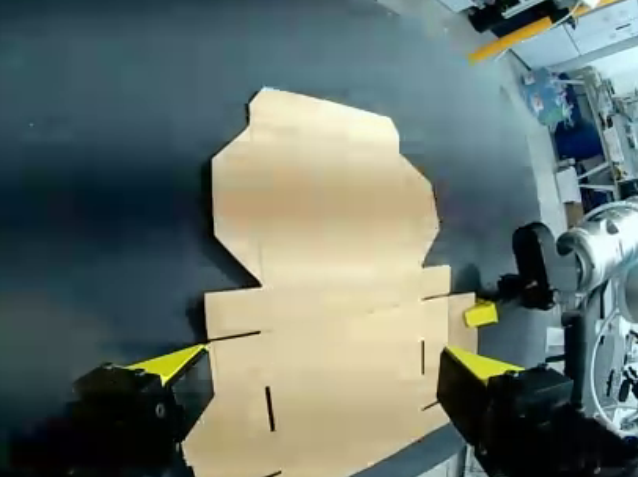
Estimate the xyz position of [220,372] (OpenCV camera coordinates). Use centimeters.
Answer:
(-7.6, 10.4, 23.4)

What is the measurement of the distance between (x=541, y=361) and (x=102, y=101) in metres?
0.87

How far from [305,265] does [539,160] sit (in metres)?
3.54

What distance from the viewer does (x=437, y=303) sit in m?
0.38

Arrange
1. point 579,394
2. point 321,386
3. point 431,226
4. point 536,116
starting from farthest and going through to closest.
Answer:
point 536,116 > point 579,394 > point 431,226 > point 321,386

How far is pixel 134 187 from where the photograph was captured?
21.8 cm

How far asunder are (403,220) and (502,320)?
28.9 cm

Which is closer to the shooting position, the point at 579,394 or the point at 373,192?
the point at 373,192

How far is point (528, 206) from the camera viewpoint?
1.989 ft

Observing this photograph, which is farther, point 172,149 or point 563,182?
point 563,182

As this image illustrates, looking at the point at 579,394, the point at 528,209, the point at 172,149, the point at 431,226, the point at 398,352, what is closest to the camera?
the point at 172,149

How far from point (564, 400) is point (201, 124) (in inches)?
11.28

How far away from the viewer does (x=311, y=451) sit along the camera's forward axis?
0.873 ft

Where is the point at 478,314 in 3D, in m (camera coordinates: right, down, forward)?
(0.189, 0.091, 0.355)

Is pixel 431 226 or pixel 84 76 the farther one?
pixel 431 226

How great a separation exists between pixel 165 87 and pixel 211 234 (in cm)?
13.2

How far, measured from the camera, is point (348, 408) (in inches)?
11.59

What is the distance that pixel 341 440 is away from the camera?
0.28 m

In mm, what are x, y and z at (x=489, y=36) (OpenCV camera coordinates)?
(1798, -2141, 2703)

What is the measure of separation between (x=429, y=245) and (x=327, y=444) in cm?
25.3

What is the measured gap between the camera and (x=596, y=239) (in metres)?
0.34

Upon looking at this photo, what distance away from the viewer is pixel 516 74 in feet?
9.68

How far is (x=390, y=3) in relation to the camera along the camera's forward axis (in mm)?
1762
